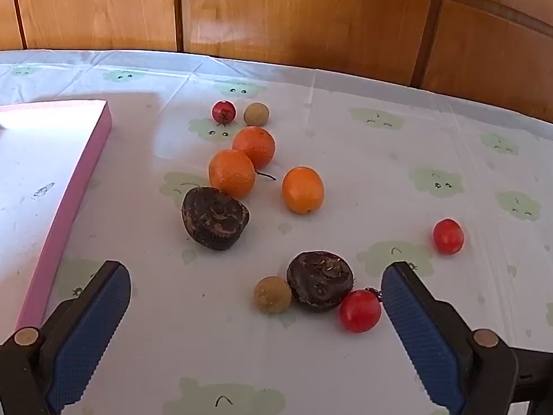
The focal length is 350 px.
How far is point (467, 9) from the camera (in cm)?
40.9
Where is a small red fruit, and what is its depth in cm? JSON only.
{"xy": [222, 113], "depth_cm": 36.9}
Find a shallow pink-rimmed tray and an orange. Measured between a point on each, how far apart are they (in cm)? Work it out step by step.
Shallow pink-rimmed tray: pixel (8, 179), depth ≈ 28.1 cm
Orange: pixel (301, 185), depth ≈ 27.8 cm
Difference in the image plane ≈ 28.0 cm
Depth difference = 28.1 − 27.8 = 0.3 cm
Total distance = √(difference in the image plane² + depth difference²) = √(28.0² + 0.3²) = 28.0 cm
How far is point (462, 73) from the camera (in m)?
0.47
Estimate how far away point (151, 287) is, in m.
0.22
